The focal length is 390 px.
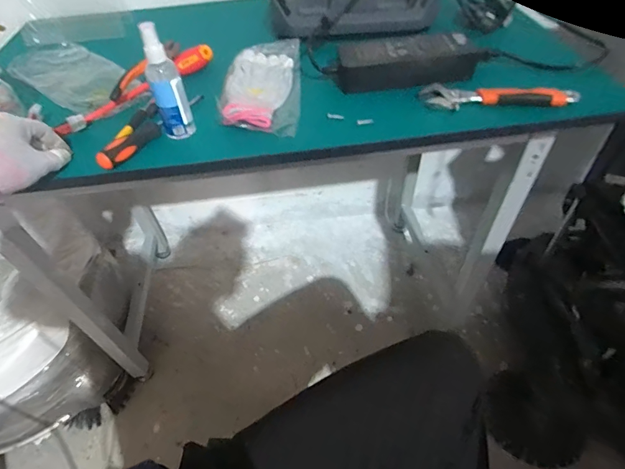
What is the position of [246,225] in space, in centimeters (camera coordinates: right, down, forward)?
(-23.5, -3.2, 136.8)

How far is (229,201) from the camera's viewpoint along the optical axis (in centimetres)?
132.6

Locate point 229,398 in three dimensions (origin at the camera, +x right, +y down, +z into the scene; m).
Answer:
(-0.220, 0.433, 1.021)

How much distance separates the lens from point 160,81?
462 mm

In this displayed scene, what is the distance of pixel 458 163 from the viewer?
1.385m

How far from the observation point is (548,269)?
1034mm

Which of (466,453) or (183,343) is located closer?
(466,453)

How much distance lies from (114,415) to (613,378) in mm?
1131

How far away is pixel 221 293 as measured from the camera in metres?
1.207

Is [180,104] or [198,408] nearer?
[180,104]

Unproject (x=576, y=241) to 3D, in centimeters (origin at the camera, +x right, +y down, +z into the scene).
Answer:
(66.3, 1.6, 101.3)

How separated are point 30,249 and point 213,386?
576 mm

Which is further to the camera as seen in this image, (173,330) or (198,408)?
(173,330)

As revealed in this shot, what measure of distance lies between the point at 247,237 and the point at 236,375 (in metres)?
0.470

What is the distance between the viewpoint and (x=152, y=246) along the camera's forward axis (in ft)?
3.955

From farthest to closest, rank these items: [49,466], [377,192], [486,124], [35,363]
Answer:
[377,192]
[49,466]
[35,363]
[486,124]

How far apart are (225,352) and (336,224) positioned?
57.6 centimetres

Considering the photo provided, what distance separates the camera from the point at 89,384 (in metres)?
0.923

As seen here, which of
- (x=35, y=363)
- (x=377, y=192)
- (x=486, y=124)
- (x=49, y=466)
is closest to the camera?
(x=486, y=124)

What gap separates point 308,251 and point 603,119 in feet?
3.012

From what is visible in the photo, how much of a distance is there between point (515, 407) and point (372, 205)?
0.705 metres

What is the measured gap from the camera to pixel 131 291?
3.455ft

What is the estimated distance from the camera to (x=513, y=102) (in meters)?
0.504
